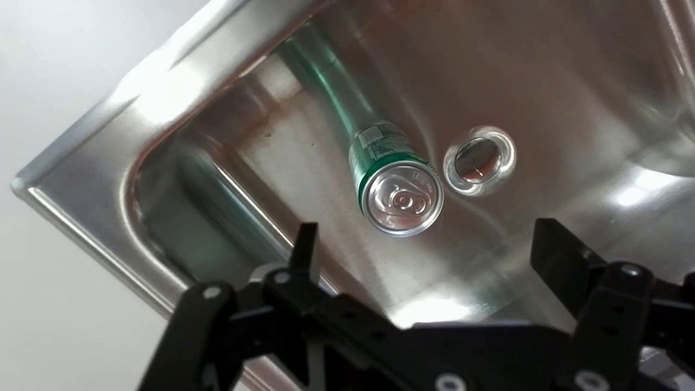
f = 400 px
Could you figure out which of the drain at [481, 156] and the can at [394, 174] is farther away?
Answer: drain
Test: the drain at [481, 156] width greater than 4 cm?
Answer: yep
